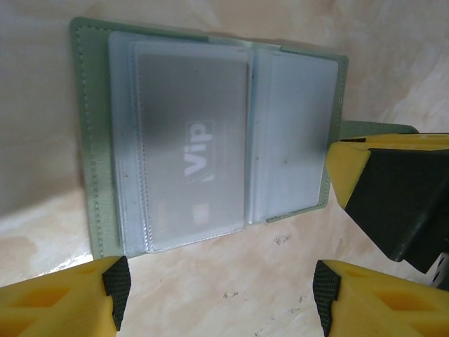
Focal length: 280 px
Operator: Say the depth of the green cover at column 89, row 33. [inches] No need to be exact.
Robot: 4 inches
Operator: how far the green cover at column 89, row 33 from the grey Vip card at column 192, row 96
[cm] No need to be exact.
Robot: 5 centimeters
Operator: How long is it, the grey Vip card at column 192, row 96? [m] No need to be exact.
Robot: 0.09 meters
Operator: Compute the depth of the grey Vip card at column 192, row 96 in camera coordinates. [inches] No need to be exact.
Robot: 5 inches
